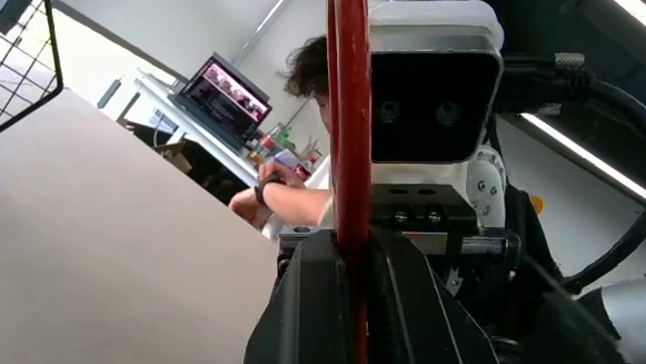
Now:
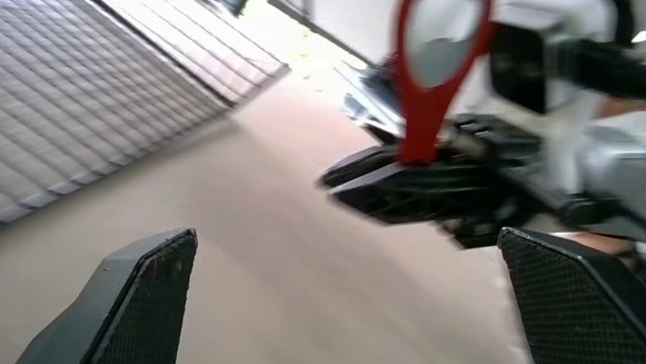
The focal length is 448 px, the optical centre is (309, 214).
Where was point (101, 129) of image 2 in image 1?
out of view
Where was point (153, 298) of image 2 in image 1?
on the gripper
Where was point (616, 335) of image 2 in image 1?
on the gripper
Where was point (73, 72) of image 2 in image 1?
out of view
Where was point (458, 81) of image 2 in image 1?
moved
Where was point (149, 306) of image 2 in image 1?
on the gripper
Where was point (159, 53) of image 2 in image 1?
out of view
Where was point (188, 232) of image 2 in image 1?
on the gripper
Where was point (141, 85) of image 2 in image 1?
out of view
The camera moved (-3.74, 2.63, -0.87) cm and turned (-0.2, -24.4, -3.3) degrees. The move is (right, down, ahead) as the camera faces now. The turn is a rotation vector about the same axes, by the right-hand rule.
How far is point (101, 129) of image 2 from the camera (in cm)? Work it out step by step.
Same point in image 1: out of view, so can't triangulate
Depth by eye ≈ 20.0 cm
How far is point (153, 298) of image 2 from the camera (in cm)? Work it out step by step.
Same point in image 1: it moves with the camera, so can't triangulate
Depth by eye ≈ 7.6 cm
